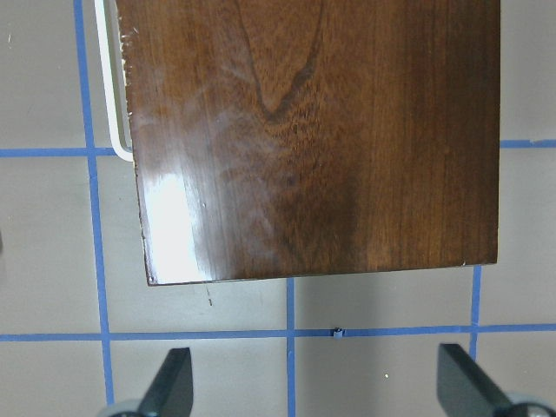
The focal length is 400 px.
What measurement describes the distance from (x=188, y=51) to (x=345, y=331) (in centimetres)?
39.2

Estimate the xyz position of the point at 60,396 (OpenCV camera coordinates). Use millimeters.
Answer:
(-292, 248, 534)

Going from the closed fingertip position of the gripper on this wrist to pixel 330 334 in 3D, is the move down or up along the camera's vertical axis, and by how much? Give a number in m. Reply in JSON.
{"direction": "down", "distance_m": 0.105}

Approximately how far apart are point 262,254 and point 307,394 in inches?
12.84

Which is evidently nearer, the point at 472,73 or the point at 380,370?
the point at 472,73

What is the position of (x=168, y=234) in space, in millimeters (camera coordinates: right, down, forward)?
(-81, 17, 291)

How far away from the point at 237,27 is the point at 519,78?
379 millimetres

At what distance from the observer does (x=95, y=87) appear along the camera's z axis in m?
0.481

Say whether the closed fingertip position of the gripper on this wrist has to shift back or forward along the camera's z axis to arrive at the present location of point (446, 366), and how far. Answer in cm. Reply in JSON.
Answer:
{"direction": "back", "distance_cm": 2.3}

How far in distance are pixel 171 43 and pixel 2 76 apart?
1.093 feet

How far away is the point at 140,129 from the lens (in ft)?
0.922

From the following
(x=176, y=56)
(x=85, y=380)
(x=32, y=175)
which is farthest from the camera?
(x=85, y=380)

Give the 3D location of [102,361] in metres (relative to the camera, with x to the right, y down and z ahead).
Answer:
(-0.233, 0.199, 0.528)

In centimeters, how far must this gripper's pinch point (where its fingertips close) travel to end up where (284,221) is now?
14.1

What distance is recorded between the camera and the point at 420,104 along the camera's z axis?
0.922 feet

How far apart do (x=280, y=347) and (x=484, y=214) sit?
13.00 inches

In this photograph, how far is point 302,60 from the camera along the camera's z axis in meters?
0.277

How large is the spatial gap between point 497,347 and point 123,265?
0.497m

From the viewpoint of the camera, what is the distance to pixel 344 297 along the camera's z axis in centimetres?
51.7

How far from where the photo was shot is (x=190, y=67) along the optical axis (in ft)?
0.907

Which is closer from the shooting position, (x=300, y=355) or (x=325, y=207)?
(x=325, y=207)

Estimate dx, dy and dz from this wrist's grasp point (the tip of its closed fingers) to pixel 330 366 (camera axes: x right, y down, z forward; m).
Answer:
(0.054, 0.148, 0.370)

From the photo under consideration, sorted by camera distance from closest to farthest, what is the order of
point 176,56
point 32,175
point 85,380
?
point 176,56
point 32,175
point 85,380

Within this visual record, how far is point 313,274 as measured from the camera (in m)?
0.299

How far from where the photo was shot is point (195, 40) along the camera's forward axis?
0.899 ft

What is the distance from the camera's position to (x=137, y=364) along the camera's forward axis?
0.529 meters

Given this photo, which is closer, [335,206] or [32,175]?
[335,206]
